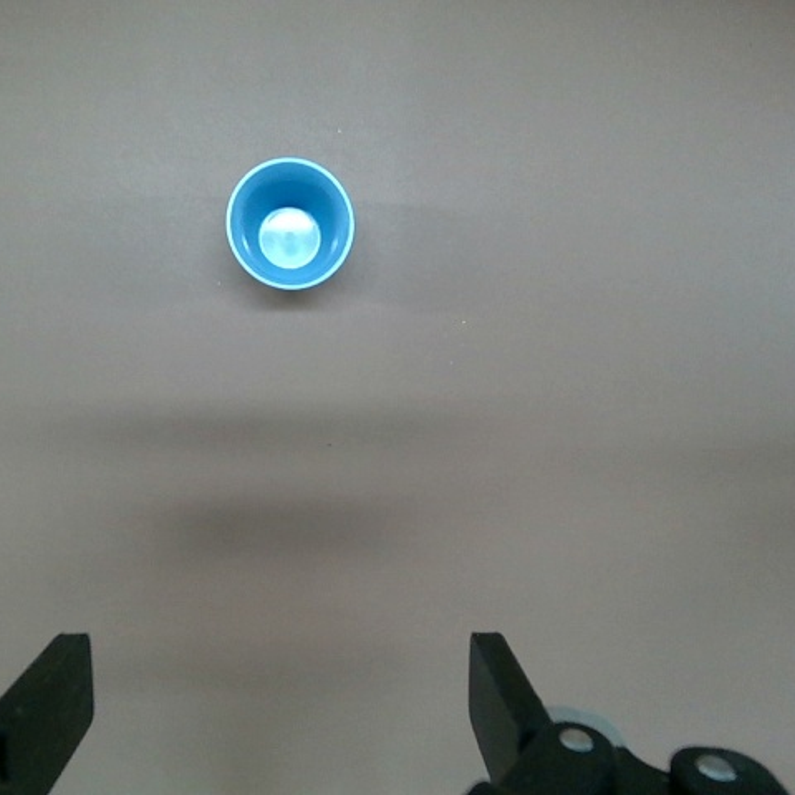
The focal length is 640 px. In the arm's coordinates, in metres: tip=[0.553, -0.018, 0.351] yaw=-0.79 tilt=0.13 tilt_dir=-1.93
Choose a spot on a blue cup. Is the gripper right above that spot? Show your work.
Blue cup: at (290, 216)
Going straight down, the gripper lands at: (285, 389)
Gap right in the image ≈ 0.009 m
Gap up in the image ≈ 0.137 m
Image right, in the arm's axes = (cos(yaw), sin(yaw)) = (cos(-0.79), sin(-0.79)) = (0.704, -0.710)
Image up, in the arm's axes = (-sin(yaw), cos(yaw)) = (0.710, 0.704)
Move = gap right · image right + gap up · image up = 0.009 · (0.704, -0.710) + 0.137 · (0.710, 0.704) = (0.104, 0.090) m
Target = tip + move = (0.553, -0.018) + (0.104, 0.090) = (0.657, 0.072) m
Distance to move = √(0.104² + 0.090²) = 0.138 m
Lined up (within 0.02 m)? 0.138 ≥ 0.02, so no
